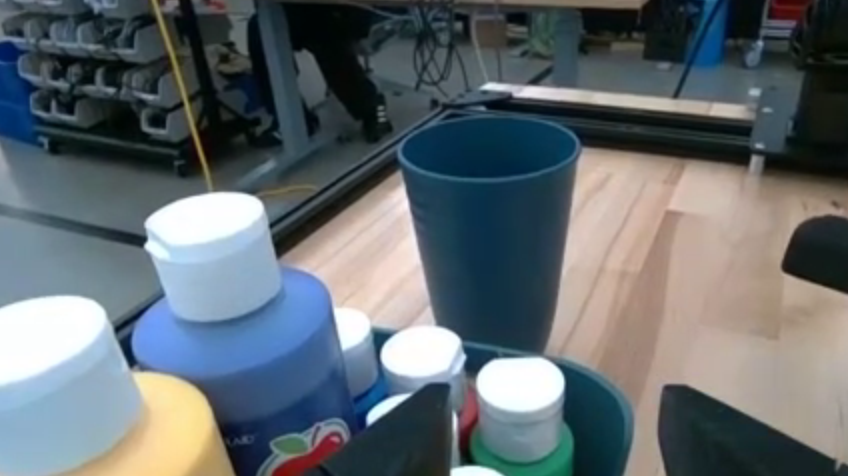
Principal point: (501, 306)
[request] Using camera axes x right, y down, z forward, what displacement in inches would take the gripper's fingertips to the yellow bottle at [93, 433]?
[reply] (-3.2, 0.1, 0.2)
